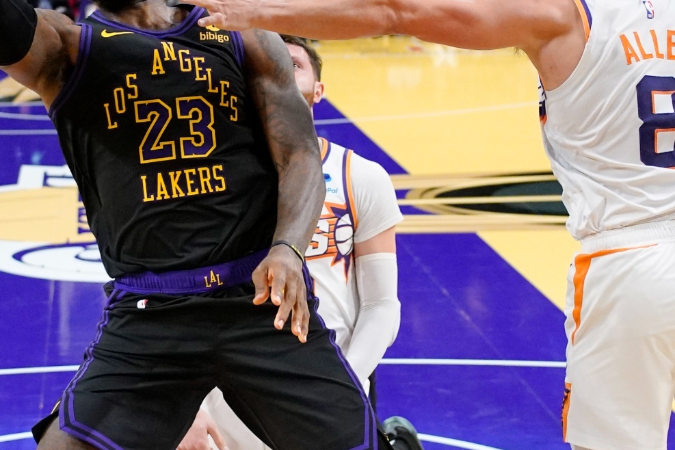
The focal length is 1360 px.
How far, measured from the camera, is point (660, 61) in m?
3.67

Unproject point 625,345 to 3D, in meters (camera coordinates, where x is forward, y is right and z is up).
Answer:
(3.62, 0.76, -0.32)

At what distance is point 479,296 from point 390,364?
4.53 ft

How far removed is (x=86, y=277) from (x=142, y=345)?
5313 millimetres

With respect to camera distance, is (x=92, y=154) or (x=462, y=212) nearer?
(x=92, y=154)

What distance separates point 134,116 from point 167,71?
16 cm

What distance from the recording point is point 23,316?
311 inches

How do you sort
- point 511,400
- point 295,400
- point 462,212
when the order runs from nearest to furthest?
point 295,400
point 511,400
point 462,212

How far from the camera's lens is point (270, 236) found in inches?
149

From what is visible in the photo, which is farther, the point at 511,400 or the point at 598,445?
the point at 511,400

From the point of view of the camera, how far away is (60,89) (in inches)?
145

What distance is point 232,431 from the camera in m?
3.96

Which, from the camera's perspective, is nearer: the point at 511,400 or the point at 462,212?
the point at 511,400

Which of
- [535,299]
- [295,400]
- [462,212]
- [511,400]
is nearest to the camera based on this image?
[295,400]

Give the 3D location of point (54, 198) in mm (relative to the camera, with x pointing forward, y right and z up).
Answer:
(11160, -2301, 217)

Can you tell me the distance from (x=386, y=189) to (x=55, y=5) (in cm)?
2136

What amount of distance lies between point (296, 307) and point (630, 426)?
943mm

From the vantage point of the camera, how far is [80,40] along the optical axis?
370cm

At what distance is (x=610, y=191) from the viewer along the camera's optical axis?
3.70 m

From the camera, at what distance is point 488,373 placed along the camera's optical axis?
6.82 meters

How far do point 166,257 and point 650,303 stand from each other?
1.29 metres

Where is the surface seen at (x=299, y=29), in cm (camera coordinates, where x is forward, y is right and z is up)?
(323, -9, 47)

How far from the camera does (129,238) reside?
370 centimetres
